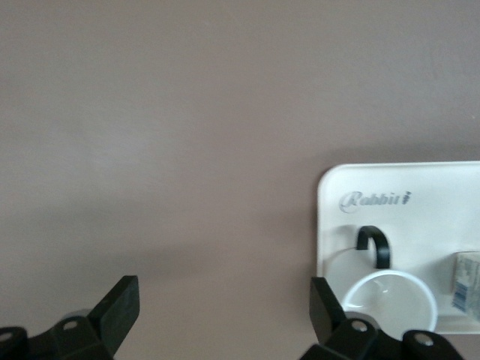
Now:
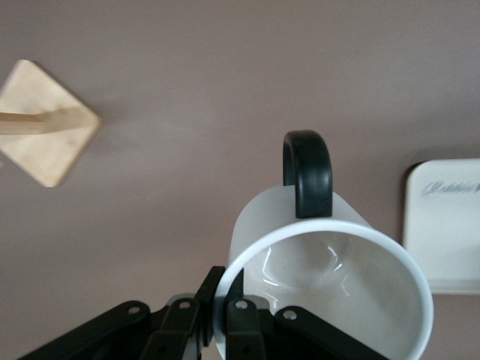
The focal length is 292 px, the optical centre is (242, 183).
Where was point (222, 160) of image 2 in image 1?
[84, 162]
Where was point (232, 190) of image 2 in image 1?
[99, 202]
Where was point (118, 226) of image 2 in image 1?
out of view
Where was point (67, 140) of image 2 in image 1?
out of view
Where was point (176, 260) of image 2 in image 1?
[29, 295]
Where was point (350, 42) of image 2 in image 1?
[240, 14]
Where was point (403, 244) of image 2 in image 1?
[317, 272]
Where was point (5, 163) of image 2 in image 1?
out of view
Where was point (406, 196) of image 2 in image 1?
[318, 210]
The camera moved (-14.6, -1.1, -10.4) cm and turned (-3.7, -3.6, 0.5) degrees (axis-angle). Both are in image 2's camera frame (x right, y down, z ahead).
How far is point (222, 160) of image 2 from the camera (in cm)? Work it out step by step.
In image 1: (84, 162)
Lens distortion: small
Without the rotation = (84, 162) rotated by (3.7, 3.6, -0.5) degrees = (106, 145)
Shift in x = 106 - 222 = -116 px
Pixels from centre = 106 - 242 = -136 px
Depth = (focal length * move right - pixels from centre * move ahead) / shift = (292 * (-14.6) - (-136) * (-10.4)) / (-116) = (-4263.2 - 1414.4) / (-116) = -5677.6 / (-116) = 48.9 cm
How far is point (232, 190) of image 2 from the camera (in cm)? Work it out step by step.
In image 1: (99, 202)
Lens distortion: small
Without the rotation = (99, 202) rotated by (3.7, 3.6, -0.5) degrees = (121, 184)
Shift in x = 121 - 232 = -111 px
Pixels from centre = 121 - 242 = -121 px
Depth = (focal length * move right - pixels from centre * move ahead) / shift = (292 * (-14.6) - (-121) * (-10.4)) / (-111) = (-4263.2 - 1258.4) / (-111) = -5521.6 / (-111) = 49.7 cm
